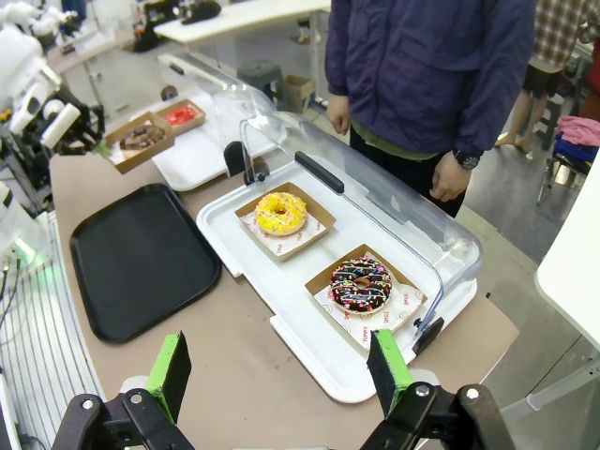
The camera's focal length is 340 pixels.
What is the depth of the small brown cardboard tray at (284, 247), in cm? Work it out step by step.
Physical size ≈ 13.3 cm
Edge pixels: (255, 240), (313, 199)
Size in the image = √((313 − 255)² + (240 − 199)²) = 71 px
Distance = focal length × physical size ÷ size in the image = 340 × 13.3 ÷ 71 = 63.7 cm
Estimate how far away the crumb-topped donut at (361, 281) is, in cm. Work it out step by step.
Physical size ≈ 9.1 cm
Edge pixels: (330, 284), (391, 284)
Size in the image = 391 − 330 = 61 px
Distance = focal length × physical size ÷ size in the image = 340 × 9.1 ÷ 61 = 50.7 cm
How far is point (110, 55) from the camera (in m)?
2.315
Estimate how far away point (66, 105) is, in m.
0.449
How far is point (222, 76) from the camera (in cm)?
71.1
